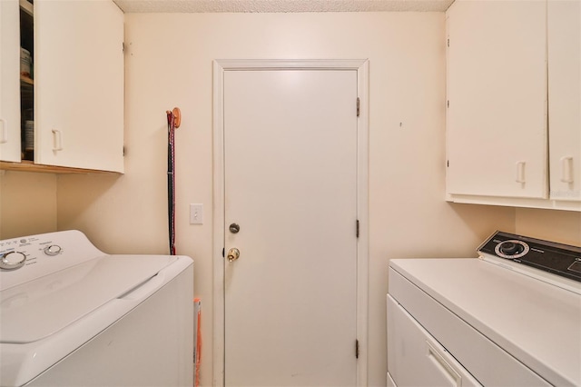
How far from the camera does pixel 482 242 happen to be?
4.09 ft

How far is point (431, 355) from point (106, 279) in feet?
4.05

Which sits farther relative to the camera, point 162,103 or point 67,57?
point 162,103

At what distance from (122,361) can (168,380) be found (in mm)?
345

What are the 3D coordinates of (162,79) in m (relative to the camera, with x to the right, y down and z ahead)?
(-0.75, -0.67, 1.25)

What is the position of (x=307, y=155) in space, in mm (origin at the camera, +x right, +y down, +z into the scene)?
(97, -218, 1229)

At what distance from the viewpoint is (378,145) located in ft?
4.08

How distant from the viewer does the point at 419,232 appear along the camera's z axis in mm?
1249

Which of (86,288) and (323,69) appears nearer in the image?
(86,288)

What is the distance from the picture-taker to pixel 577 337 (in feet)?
1.76

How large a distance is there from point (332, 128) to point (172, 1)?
1.13 metres

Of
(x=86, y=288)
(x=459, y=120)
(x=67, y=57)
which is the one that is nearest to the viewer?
(x=86, y=288)

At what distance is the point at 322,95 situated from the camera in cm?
123

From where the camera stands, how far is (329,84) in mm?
1231

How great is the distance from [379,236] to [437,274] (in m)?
0.35

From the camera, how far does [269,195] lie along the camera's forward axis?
1.23 m

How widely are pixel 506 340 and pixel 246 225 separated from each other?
1075 mm

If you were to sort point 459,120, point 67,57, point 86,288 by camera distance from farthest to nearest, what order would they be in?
1. point 459,120
2. point 67,57
3. point 86,288

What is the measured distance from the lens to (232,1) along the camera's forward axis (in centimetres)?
117

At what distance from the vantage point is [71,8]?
36.5 inches

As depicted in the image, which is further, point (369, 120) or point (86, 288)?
point (369, 120)

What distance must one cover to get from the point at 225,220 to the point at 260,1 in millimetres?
1225

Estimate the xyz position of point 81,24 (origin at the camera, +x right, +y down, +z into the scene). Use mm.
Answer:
(-956, -774, 973)
